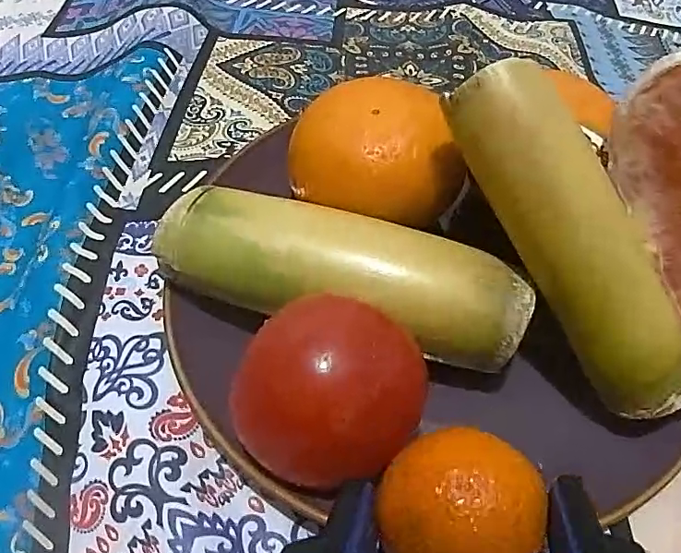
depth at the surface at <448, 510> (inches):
4
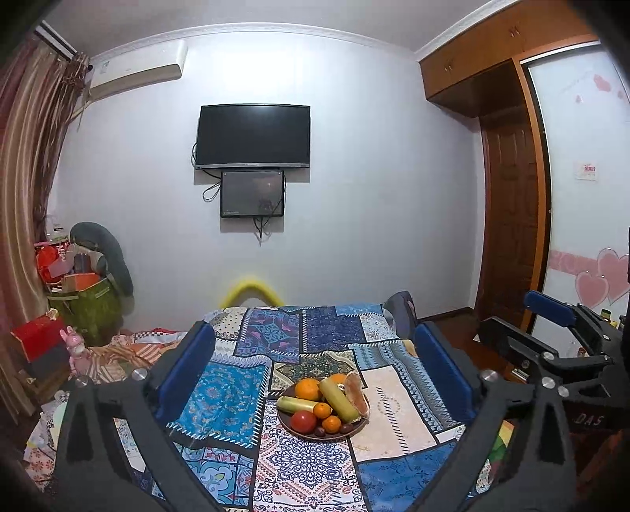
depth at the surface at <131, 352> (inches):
29
